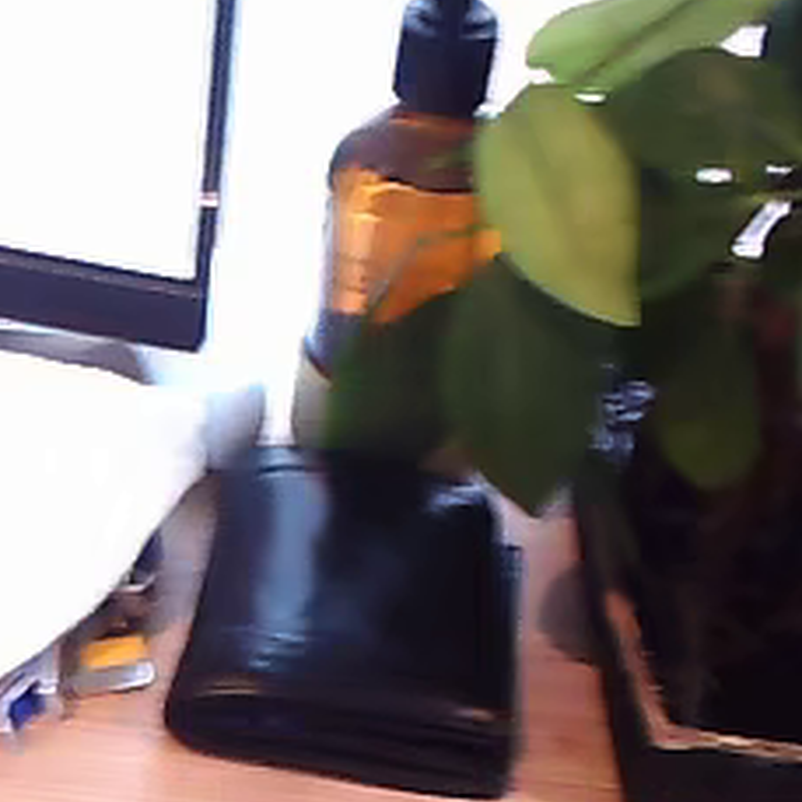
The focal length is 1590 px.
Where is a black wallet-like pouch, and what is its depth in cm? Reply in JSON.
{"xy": [355, 618], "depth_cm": 44.0}
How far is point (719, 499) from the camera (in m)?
0.439
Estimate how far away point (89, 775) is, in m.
0.423
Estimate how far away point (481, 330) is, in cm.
35.9
